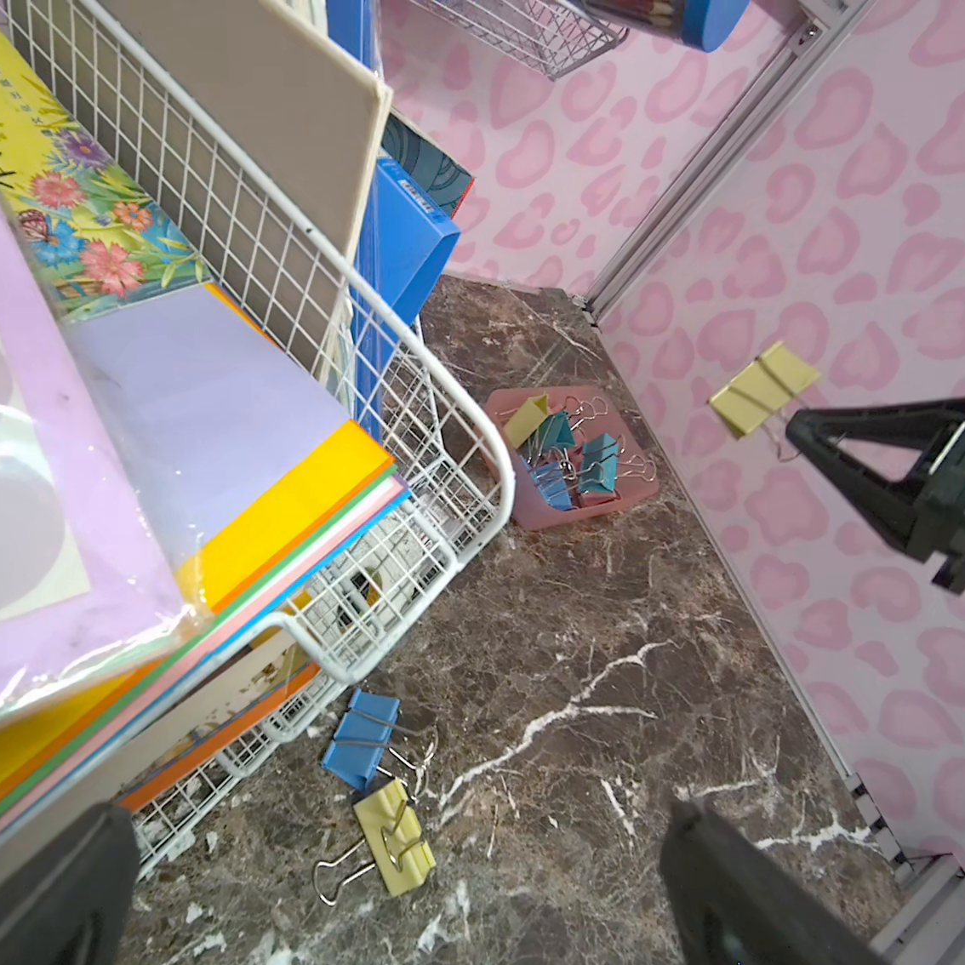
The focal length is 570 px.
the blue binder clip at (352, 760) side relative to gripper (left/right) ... left
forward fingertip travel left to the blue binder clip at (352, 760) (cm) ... 18.1
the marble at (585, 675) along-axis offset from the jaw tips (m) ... 0.301
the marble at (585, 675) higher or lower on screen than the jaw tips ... higher
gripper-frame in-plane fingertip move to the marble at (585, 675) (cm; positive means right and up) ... (+15.4, -24.1)
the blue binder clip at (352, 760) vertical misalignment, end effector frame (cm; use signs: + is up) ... -19.4
